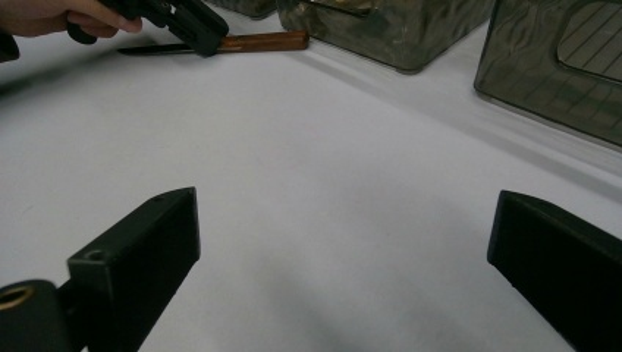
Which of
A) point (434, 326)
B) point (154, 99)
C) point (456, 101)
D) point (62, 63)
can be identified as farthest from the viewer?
point (62, 63)

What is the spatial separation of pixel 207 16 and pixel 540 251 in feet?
0.940

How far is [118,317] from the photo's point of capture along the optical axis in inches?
2.27

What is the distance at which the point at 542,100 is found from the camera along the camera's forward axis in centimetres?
16.2

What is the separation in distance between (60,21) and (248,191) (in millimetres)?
259

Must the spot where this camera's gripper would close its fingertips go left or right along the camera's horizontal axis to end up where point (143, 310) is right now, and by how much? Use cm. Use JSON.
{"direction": "left", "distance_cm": 4.3}

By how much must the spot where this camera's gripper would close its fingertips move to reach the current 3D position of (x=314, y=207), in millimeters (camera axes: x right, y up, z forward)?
(-7, -9, 47)

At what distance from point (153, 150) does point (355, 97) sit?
0.138 m

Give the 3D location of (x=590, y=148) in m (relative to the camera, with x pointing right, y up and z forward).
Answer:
(0.136, 0.013, 0.154)

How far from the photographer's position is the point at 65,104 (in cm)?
27.3

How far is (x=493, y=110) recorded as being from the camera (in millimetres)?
181

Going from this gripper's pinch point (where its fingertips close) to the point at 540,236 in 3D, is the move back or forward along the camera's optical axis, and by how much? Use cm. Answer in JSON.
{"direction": "back", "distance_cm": 3.8}

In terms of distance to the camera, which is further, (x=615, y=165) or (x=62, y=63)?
(x=62, y=63)

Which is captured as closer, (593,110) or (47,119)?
(593,110)

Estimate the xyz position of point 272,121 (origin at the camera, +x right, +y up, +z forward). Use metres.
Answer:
(-0.025, 0.036, 0.209)

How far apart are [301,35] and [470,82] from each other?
5.18 inches

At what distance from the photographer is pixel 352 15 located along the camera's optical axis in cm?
21.9

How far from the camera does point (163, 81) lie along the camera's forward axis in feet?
0.884

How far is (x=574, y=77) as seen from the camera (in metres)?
0.145

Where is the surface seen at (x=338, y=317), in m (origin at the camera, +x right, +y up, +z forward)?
(0.011, -0.055, 0.123)

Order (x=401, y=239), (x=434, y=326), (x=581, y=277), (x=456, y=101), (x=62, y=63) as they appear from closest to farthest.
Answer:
(x=581, y=277), (x=434, y=326), (x=401, y=239), (x=456, y=101), (x=62, y=63)

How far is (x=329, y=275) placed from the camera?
13.5 cm

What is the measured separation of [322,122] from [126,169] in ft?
0.420

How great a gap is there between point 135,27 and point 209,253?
0.226 meters

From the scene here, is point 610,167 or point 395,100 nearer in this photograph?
point 610,167

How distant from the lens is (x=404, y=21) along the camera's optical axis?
0.192 meters

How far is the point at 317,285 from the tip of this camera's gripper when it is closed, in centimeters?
4.5
